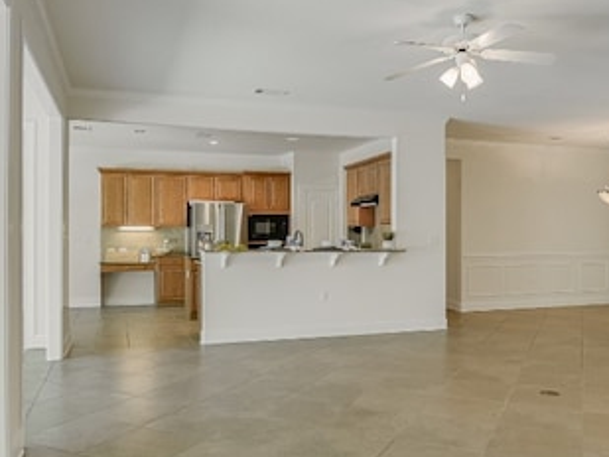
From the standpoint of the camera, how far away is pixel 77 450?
336 cm

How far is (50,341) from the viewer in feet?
18.7

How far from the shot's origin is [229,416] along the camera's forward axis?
155 inches

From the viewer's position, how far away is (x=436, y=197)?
7.23 meters

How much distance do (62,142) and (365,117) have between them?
340 cm

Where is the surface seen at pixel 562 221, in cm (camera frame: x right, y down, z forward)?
(435, -12, 971)

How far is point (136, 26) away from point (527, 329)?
5.82 meters

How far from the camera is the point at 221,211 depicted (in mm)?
9838

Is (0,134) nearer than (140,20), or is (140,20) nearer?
(0,134)

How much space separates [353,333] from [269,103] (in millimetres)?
2866

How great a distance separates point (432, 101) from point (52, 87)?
12.8 feet

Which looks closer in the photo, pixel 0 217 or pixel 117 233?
pixel 0 217

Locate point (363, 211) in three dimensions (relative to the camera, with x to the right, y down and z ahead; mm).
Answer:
(912, -261, 8887)

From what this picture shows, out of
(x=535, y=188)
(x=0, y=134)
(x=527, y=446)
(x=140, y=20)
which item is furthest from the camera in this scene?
(x=535, y=188)

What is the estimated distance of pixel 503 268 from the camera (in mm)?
9326

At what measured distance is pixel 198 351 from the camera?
6.08 meters

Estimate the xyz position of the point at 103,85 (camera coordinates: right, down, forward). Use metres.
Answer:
(-2.05, -1.46, 5.96)

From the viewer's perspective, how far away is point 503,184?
9.35 meters

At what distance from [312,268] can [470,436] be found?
3.49 meters

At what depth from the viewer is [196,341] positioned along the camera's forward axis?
21.7 ft

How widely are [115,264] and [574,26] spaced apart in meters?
7.61

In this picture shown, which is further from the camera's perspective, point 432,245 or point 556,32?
point 432,245

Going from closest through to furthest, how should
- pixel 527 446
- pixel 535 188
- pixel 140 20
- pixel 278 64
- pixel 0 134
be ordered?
1. pixel 0 134
2. pixel 527 446
3. pixel 140 20
4. pixel 278 64
5. pixel 535 188
